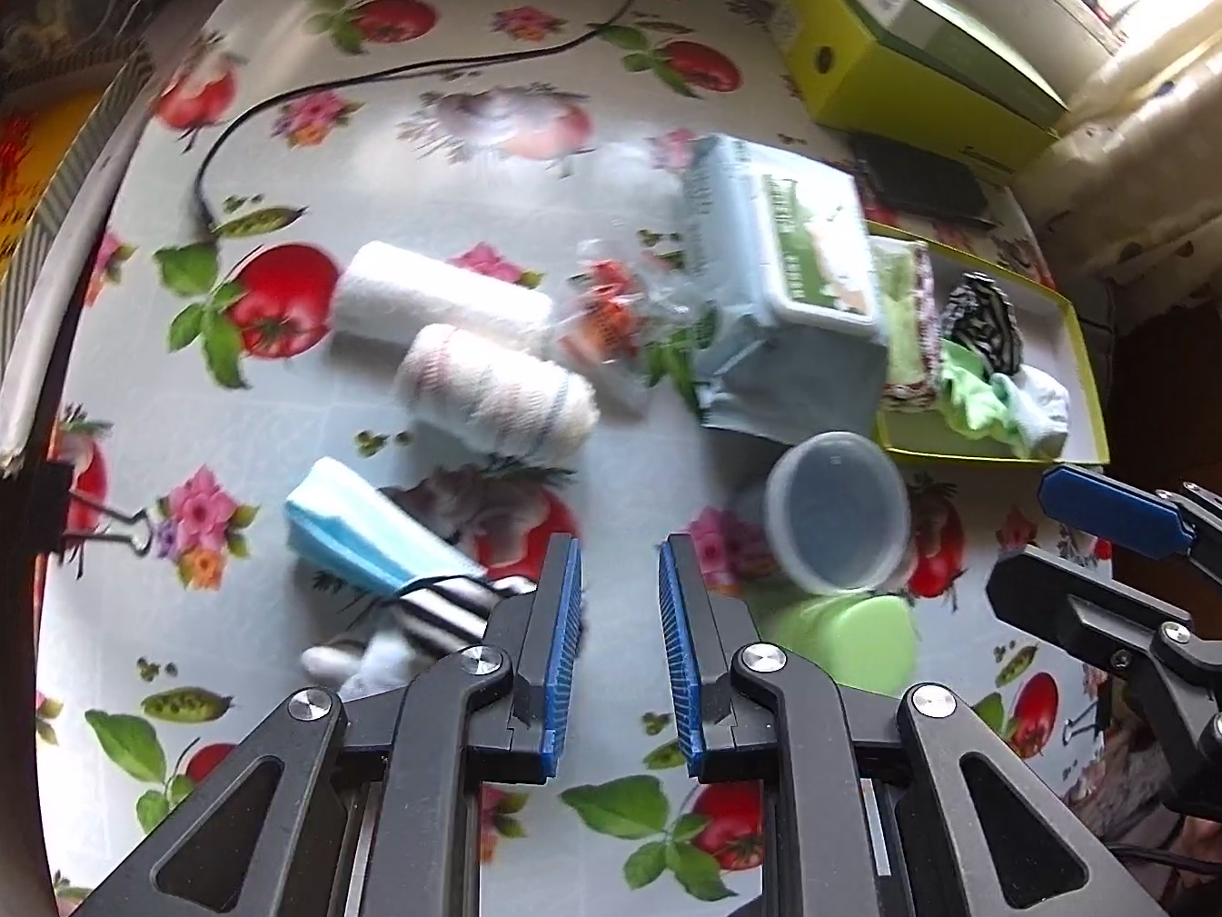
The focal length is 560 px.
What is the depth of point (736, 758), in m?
0.066
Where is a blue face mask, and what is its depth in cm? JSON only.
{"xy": [347, 528], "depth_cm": 17.9}
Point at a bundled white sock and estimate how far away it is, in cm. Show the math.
Position in the image: (504, 401)
Opposite edges: (401, 365), (589, 434)
Size in the image = √((589 − 401)² + (434 − 365)²) = 200 px
Real size ≈ 8.2 cm
Depth = focal length × real size ÷ size in the image = 560 × 8.2 ÷ 200 = 23.0 cm
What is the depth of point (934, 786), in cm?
4.9
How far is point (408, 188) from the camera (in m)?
0.281
